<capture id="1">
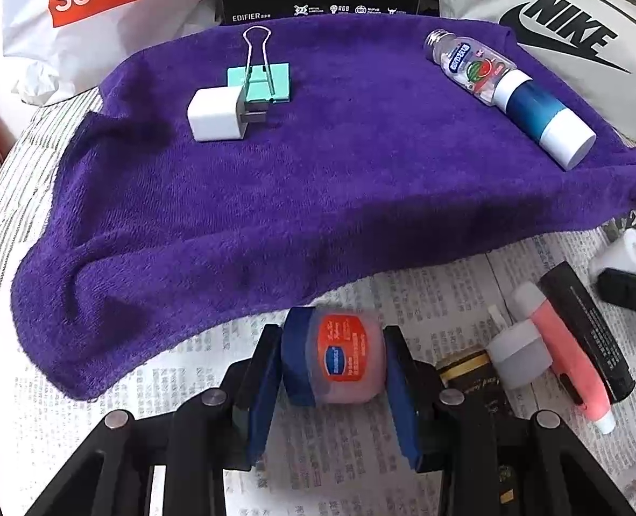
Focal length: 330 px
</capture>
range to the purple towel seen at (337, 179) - 162 mm
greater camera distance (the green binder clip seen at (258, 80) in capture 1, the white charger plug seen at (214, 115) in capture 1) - the green binder clip
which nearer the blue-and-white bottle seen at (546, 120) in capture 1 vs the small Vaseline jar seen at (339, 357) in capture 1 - the small Vaseline jar
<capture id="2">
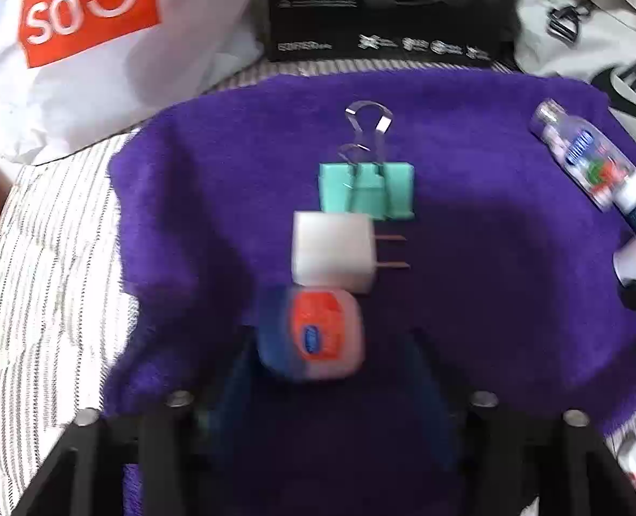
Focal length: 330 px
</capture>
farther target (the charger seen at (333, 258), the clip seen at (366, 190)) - the clip
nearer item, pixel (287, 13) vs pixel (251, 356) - pixel (251, 356)
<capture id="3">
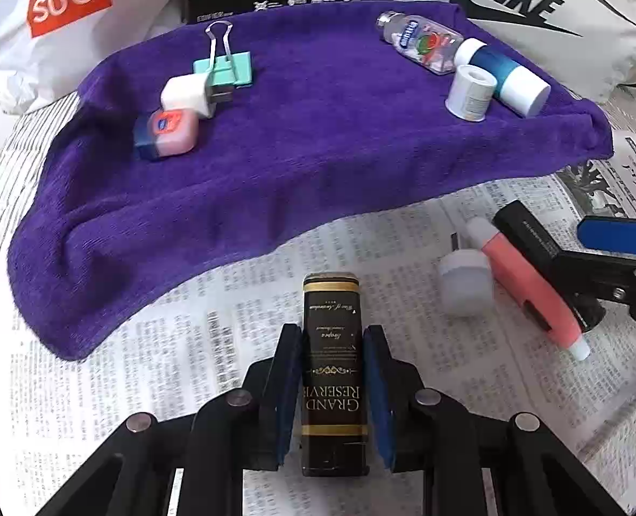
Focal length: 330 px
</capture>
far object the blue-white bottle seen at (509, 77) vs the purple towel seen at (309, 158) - the blue-white bottle
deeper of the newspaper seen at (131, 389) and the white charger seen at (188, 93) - the white charger
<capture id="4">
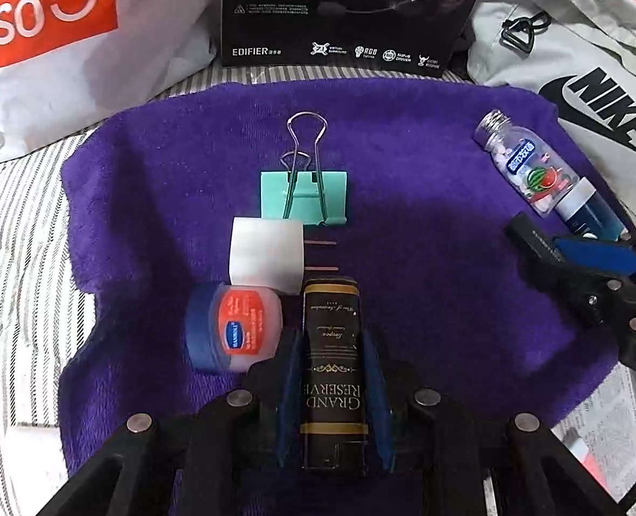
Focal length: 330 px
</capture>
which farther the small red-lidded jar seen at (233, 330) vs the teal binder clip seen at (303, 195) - the teal binder clip
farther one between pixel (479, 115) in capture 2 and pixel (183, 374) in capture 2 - pixel (479, 115) in capture 2
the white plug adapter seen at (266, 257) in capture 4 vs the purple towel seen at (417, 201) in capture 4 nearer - the white plug adapter
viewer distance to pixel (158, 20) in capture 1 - 213 mm
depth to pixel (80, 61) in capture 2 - 121 mm
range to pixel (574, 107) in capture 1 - 176 mm
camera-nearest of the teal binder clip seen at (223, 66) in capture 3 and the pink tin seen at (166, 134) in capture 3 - the pink tin
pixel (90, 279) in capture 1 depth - 96 mm
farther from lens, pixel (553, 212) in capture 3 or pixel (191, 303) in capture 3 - pixel (553, 212) in capture 3
